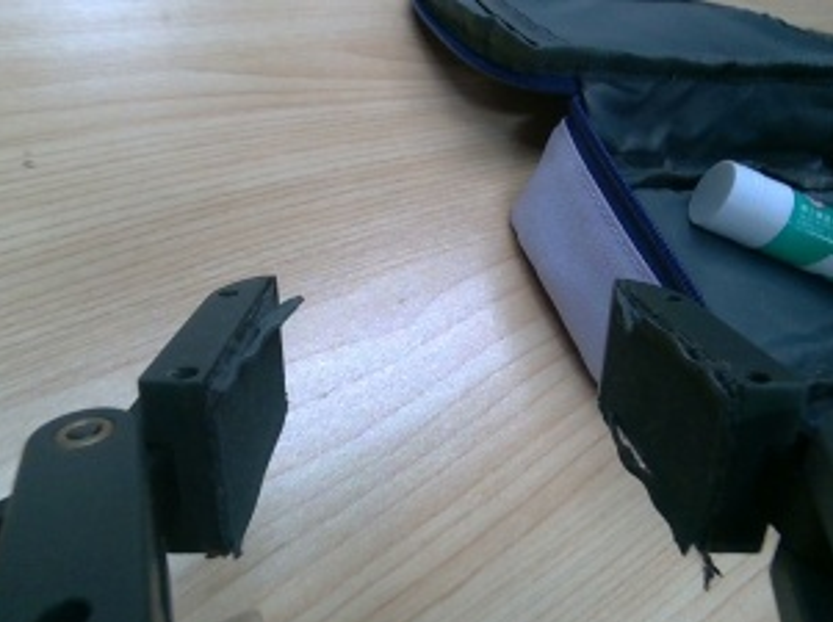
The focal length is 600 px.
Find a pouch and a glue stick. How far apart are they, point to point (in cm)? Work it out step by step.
Pouch: at (698, 84), depth ≈ 22.6 cm
Glue stick: at (745, 205), depth ≈ 21.4 cm
Offset in the image plane ≈ 5.0 cm
Depth offset = 22.6 − 21.4 = 1.2 cm
Distance = √(offset in the image plane² + depth offset²) = √(5.0² + 1.2²) = 5.1 cm
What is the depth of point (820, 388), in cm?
20.4
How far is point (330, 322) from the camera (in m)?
0.17
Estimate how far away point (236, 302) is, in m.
0.10
